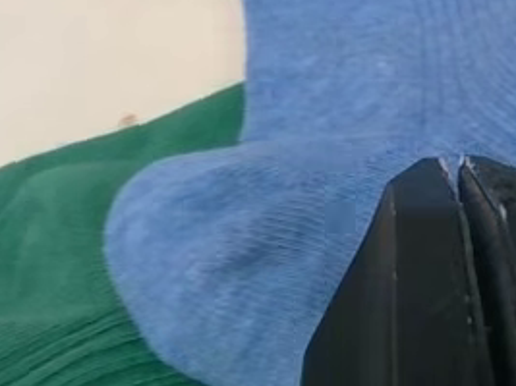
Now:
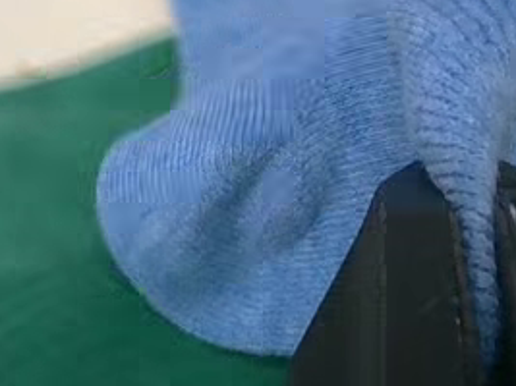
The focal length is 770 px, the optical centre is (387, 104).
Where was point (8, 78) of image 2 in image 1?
[116, 124]
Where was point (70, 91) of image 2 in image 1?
[158, 137]
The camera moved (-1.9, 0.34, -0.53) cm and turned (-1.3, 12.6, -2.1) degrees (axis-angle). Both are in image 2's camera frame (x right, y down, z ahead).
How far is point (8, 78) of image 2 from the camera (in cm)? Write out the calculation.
Match in image 1: (116, 124)
Lens distortion: small
Corrected for the turn = (116, 124) rotated by (1.3, -12.6, 2.1) degrees = (-94, 93)
Disparity in x = -94 - 8 = -102 px
Pixels from centre = -94 - 387 = -481 px
Depth = (focal length * move right - pixels from centre * move ahead) / disparity = (770 * (-1.9) - (-481) * (-0.53)) / (-102) = (-1463 - 254.93) / (-102) = -1717.93 / (-102) = 16.8 cm
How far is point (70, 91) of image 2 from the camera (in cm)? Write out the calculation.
Match in image 1: (158, 137)
Lens distortion: small
Corrected for the turn = (158, 137) rotated by (1.3, -12.6, 2.1) degrees = (-43, 109)
Disparity in x = -43 - 70 = -113 px
Pixels from centre = -43 - 387 = -430 px
Depth = (focal length * move right - pixels from centre * move ahead) / disparity = (770 * (-1.9) - (-430) * (-0.53)) / (-113) = (-1463 - 227.9) / (-113) = -1690.9 / (-113) = 15.0 cm
